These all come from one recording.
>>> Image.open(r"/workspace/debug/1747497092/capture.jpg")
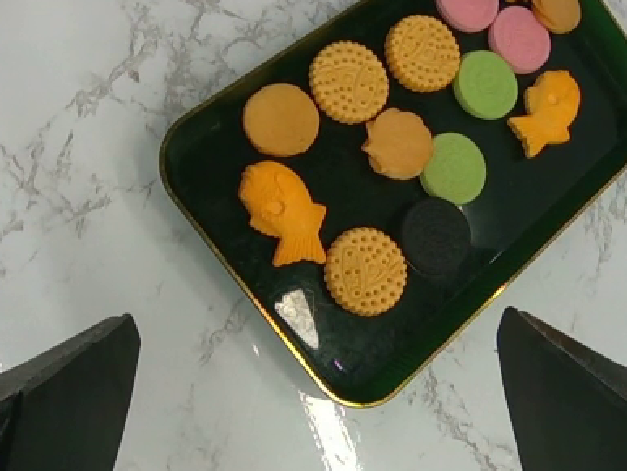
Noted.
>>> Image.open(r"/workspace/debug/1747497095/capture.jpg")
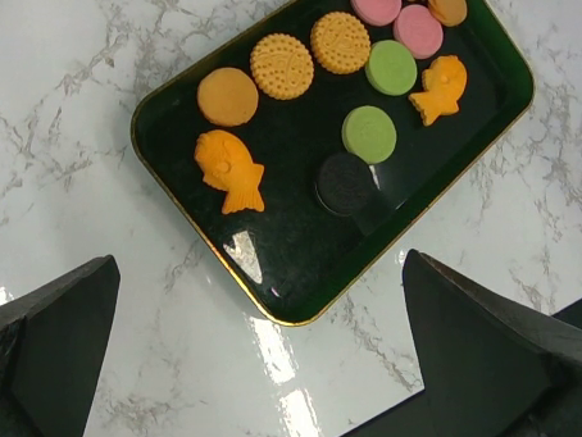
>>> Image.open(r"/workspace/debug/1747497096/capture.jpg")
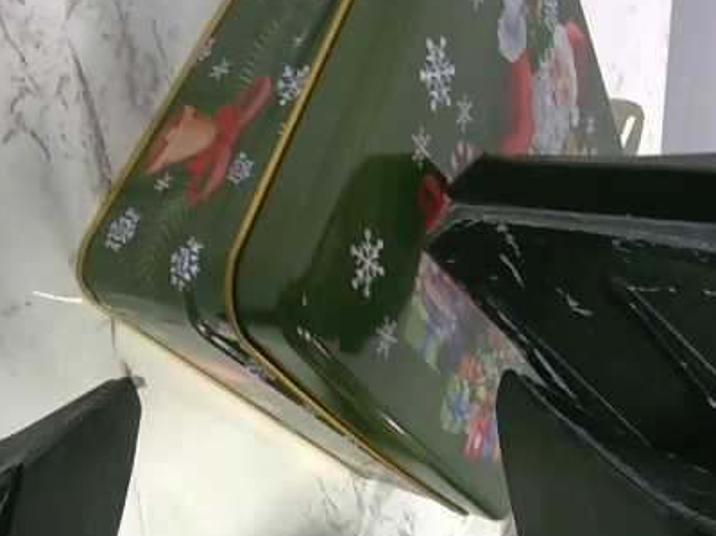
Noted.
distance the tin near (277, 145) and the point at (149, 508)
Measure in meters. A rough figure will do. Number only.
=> 0.11
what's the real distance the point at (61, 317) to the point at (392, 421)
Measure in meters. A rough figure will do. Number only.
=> 0.08
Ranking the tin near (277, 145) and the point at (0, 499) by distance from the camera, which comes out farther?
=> tin near (277, 145)
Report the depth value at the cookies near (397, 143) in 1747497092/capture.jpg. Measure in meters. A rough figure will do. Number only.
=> 0.36
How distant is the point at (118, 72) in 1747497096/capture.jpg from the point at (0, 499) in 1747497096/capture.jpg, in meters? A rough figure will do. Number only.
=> 0.12
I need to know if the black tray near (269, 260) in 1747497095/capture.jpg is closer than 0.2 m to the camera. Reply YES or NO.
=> NO
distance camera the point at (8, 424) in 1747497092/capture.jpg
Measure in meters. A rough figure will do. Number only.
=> 0.09
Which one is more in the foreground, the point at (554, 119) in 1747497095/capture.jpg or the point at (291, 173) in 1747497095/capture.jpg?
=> point at (291, 173) in 1747497095/capture.jpg
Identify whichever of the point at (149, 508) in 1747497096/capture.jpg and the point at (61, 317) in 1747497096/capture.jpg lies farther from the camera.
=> point at (149, 508) in 1747497096/capture.jpg
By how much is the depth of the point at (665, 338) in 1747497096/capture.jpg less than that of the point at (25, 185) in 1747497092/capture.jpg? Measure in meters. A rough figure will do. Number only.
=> 0.18
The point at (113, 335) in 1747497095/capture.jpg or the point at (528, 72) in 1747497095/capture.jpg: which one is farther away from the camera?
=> point at (528, 72) in 1747497095/capture.jpg
